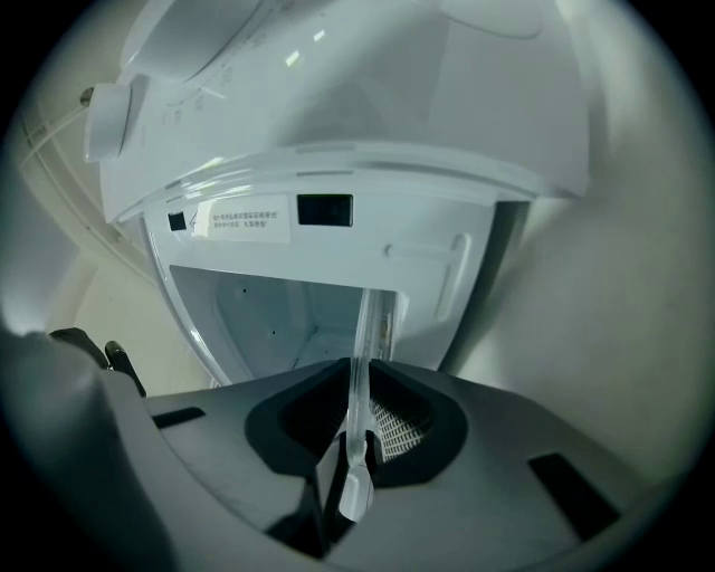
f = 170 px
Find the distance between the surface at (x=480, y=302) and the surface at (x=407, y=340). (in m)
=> 0.049
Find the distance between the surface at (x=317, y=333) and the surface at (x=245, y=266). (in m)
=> 0.379
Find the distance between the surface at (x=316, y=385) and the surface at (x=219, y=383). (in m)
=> 0.212
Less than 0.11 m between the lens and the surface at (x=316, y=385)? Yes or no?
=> Yes.
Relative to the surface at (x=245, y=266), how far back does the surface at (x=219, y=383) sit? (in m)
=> 0.090
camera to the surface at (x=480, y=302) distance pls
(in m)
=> 0.085
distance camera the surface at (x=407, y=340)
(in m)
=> 0.084
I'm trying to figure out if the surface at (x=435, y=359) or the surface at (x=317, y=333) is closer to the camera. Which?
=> surface at (x=435, y=359)
